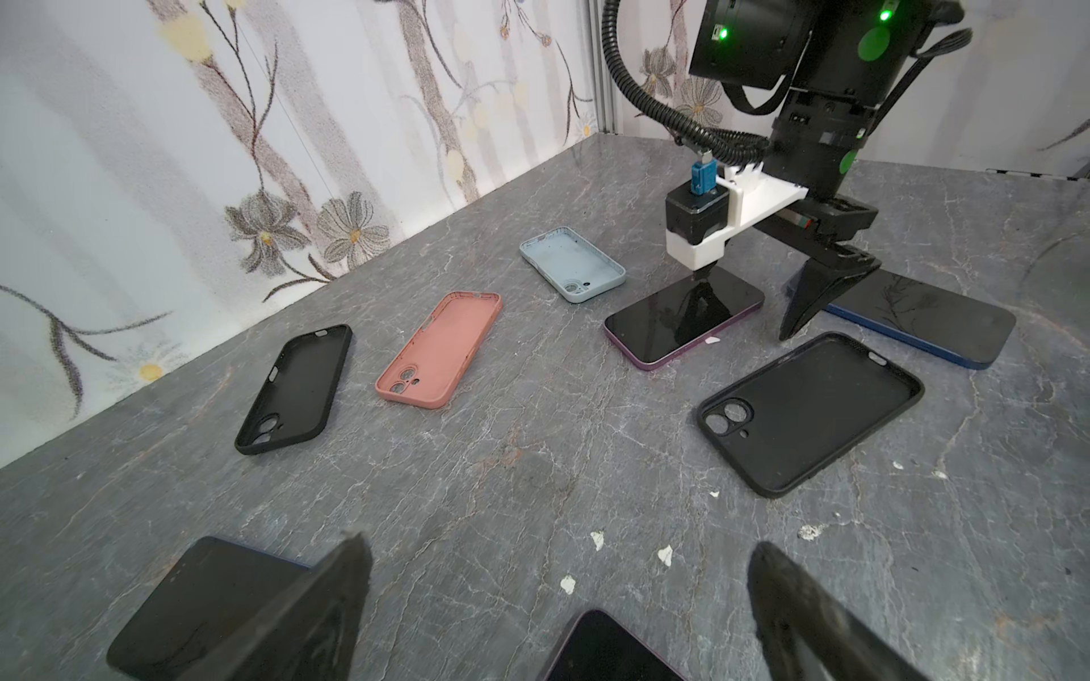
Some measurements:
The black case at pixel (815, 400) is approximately 7.9 cm in width.
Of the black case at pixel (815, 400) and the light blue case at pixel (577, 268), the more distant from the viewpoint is the light blue case.
